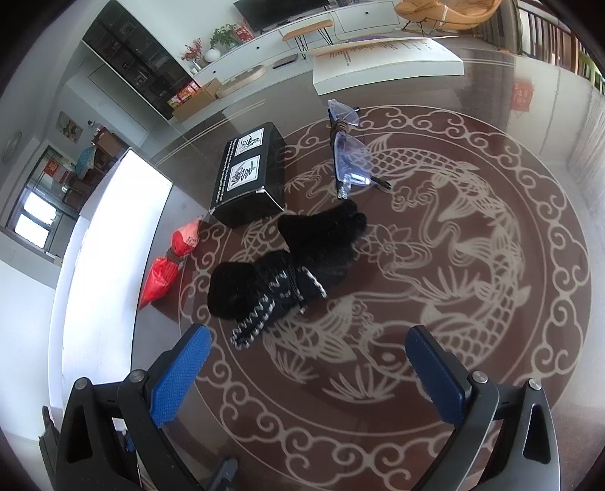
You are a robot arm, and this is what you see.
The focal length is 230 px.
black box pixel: (250, 178)
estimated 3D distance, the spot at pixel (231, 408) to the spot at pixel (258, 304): 0.094 meters
